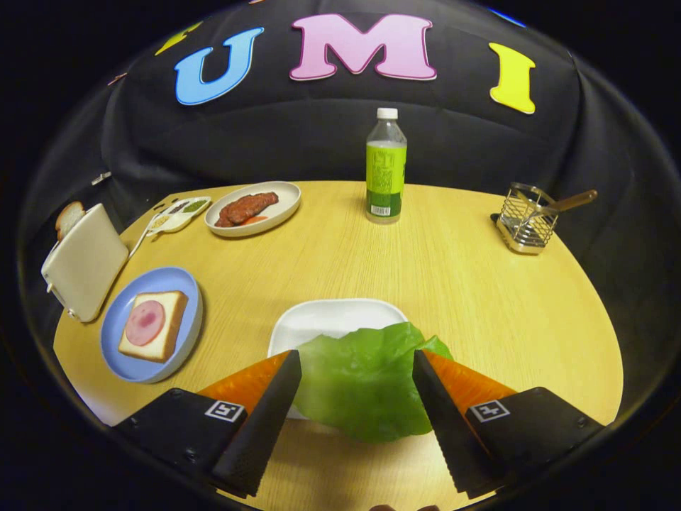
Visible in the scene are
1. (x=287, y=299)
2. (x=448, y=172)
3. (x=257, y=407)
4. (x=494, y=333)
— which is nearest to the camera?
(x=257, y=407)

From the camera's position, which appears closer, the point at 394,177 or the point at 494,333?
the point at 494,333

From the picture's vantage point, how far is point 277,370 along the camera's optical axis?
0.116 meters

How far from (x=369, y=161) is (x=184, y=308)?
356mm

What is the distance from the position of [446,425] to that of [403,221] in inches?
14.72

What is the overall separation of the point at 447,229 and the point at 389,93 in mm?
415

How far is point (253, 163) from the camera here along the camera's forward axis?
60.0 centimetres

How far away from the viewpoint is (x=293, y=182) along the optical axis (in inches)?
24.09

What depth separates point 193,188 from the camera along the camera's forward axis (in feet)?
2.244

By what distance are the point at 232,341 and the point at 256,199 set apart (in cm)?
33.7

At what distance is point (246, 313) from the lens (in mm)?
255

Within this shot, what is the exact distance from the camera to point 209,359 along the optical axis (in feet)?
0.661

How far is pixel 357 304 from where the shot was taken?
25.3 centimetres

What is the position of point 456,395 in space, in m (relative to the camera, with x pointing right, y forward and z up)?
(0.051, 0.077, -0.073)

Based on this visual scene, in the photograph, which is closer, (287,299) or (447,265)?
(287,299)

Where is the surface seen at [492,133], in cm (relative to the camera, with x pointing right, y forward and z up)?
(39.7, 44.4, 38.8)

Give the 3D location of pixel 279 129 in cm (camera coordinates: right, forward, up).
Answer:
(-17.2, 52.2, 38.5)

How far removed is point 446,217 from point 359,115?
363 mm

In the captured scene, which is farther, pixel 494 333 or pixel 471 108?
pixel 471 108

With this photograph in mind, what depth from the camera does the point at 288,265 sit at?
1.052ft

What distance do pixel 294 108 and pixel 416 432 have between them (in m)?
0.709

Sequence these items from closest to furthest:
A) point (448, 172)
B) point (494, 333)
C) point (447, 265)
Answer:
1. point (494, 333)
2. point (447, 265)
3. point (448, 172)

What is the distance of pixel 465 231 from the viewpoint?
366 mm
